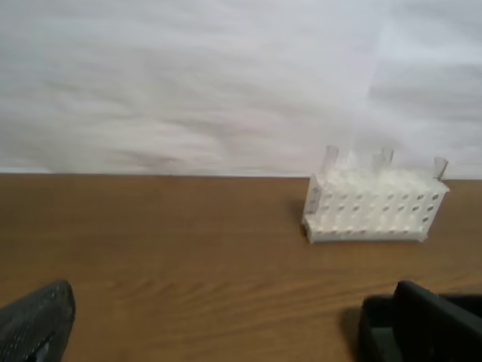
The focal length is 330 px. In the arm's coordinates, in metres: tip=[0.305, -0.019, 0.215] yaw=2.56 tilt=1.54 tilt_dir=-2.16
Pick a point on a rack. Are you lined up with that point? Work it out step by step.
Rack: at (375, 205)
Spot straight below the gripper: below the picture
Error right in the picture ≈ 0.198 m
Error up in the picture ≈ 0.313 m
Picture right, in the arm's axes = (cos(yaw), sin(yaw)) = (cos(2.56), sin(2.56)) = (-0.836, 0.549)
Picture up, in the arm's axes = (-sin(yaw), cos(yaw)) = (-0.549, -0.836)
Move = error right · picture right + error up · picture up = 0.198 · (-0.836, 0.549) + 0.313 · (-0.549, -0.836) = (-0.337, -0.153) m
New position = tip + move = (0.305, -0.019) + (-0.337, -0.153) = (-0.032, -0.172) m
Length of the move = √((-0.337)² + (-0.153)²) = 0.370 m
Lined up (within 0.02 m)? 0.370 ≥ 0.02, so no
